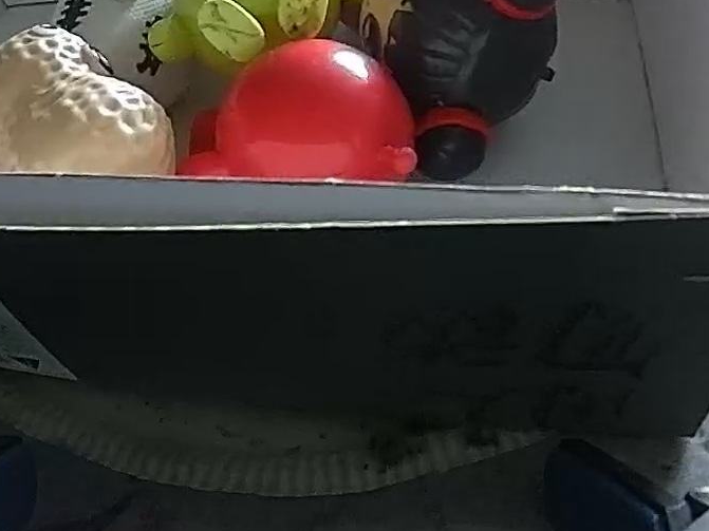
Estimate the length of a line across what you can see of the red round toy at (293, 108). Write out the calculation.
Physical span ≈ 4.5 cm
Opposite edges: (218, 108), (410, 110)
Span in pixels = sqrt((410 - 218)^2 + (110 - 108)^2) = 192 px
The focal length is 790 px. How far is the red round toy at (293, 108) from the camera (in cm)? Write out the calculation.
Distance = focal length * physical span / span in pixels = 790 * 4.5 / 192 = 18.5 cm
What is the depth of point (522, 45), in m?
0.187
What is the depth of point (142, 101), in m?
0.180
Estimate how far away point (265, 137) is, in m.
0.179
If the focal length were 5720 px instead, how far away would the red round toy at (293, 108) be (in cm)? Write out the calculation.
Distance = focal length * physical span / span in pixels = 5720 * 4.5 / 192 = 134.1 cm
